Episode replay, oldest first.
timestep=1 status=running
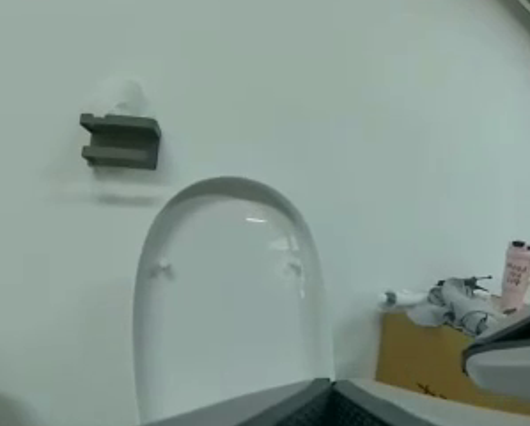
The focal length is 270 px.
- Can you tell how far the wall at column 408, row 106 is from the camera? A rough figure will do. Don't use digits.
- thirty-four inches
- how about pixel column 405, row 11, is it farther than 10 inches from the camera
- yes
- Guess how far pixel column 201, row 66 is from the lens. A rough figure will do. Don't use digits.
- twenty-eight inches
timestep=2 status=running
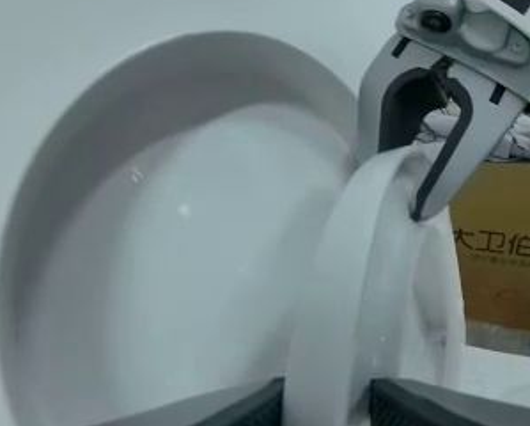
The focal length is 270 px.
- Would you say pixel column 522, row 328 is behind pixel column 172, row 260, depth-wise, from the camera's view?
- yes
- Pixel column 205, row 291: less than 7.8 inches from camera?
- yes
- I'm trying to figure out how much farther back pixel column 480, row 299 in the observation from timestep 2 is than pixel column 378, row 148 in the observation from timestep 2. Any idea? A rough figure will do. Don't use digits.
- nineteen inches
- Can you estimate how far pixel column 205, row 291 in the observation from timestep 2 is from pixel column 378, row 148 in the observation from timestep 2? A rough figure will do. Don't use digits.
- five inches
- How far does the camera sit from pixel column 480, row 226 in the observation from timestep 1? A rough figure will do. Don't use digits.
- thirty-six inches
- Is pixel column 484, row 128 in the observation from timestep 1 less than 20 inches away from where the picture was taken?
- no
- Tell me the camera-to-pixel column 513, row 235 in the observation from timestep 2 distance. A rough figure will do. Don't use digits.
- nineteen inches
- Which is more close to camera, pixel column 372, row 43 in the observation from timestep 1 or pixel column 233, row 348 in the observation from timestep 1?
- pixel column 233, row 348 in the observation from timestep 1
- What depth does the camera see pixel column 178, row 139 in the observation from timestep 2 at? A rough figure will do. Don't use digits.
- five inches
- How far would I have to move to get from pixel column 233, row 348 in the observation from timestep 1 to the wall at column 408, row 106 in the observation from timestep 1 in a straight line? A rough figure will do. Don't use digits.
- thirty-seven inches
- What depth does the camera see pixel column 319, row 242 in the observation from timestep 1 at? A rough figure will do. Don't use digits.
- thirty inches
